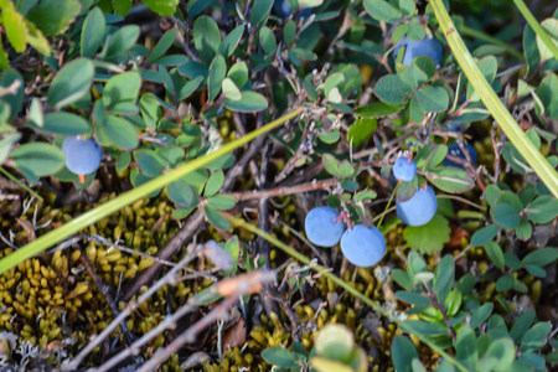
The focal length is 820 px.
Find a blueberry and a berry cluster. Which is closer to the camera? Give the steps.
Blueberry: at (419, 50), depth ≈ 16.8 cm
Berry cluster: at (350, 238), depth ≈ 14.2 cm
Comparison: 14.2 < 16.8
Answer: berry cluster
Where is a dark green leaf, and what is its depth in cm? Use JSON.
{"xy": [37, 160], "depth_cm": 12.4}
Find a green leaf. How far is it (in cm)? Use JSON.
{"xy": [62, 124], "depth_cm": 12.6}
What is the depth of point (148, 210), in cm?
17.2
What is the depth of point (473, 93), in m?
0.153
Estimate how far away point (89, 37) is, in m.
0.134
